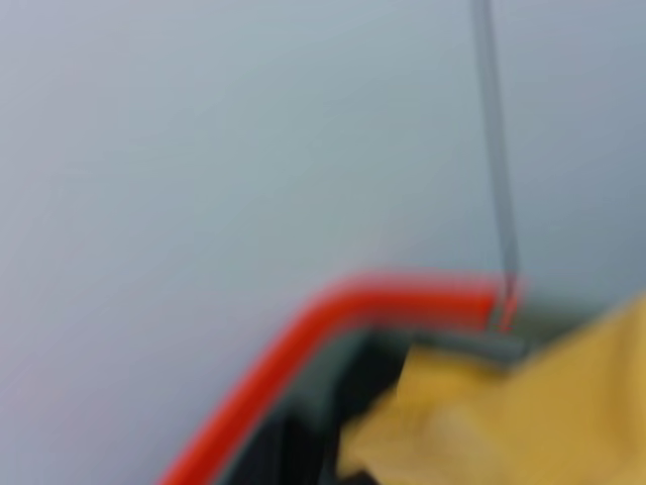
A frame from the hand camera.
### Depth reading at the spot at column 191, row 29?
approximately 25.8 cm

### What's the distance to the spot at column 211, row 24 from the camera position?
approximately 26.4 cm

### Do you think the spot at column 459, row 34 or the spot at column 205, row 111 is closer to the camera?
the spot at column 205, row 111

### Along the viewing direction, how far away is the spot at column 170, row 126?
approximately 26.0 cm

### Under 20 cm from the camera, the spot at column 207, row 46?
no

